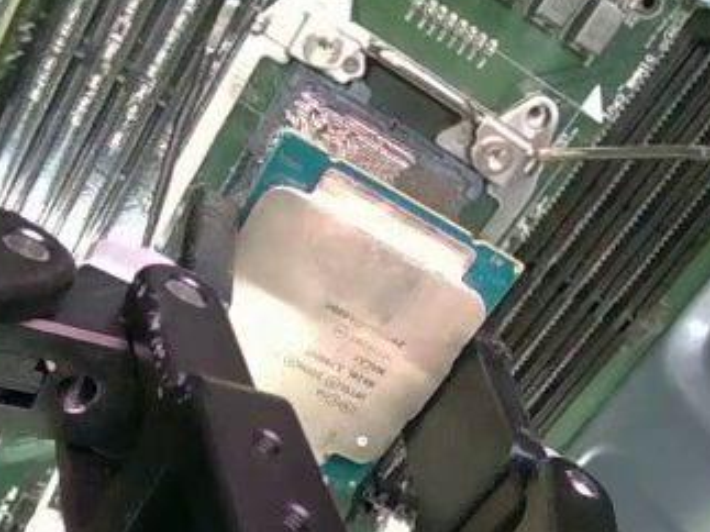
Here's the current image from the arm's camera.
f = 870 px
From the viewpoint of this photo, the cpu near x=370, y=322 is 14.2 cm away.
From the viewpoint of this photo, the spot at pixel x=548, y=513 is 11.1 cm away.
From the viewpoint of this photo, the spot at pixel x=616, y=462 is 22.5 cm away.
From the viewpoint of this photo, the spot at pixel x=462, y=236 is 14.2 cm away.
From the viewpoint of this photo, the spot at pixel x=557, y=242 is 21.7 cm away.
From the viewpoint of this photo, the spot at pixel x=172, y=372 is 9.2 cm away.
